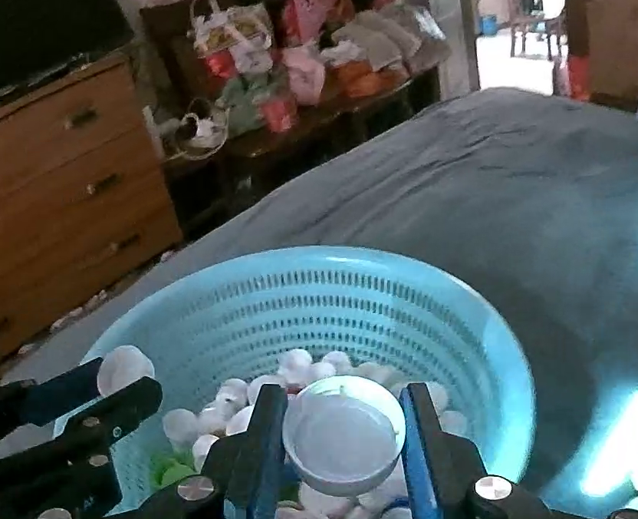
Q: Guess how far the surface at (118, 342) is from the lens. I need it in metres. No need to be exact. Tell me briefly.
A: 0.38 metres from the camera.
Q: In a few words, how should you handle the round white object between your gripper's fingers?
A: Grip its sides gently and keep it steady.
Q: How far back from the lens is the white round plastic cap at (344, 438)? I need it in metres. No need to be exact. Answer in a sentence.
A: The camera is 0.12 metres from the white round plastic cap at (344, 438).
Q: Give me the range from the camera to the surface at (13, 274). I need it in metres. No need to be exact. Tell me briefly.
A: Estimated at 1.02 metres.
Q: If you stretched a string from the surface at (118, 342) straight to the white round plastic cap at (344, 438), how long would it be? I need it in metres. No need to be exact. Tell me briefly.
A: Just about 0.32 metres.
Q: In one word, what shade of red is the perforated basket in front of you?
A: Blue; it isn't red.
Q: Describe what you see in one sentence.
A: My gripper is holding a round white object above a light-blue plastic basket of small white items, which sits on a grey cloth-covered surface in a cluttered room with a wooden chest of drawers.
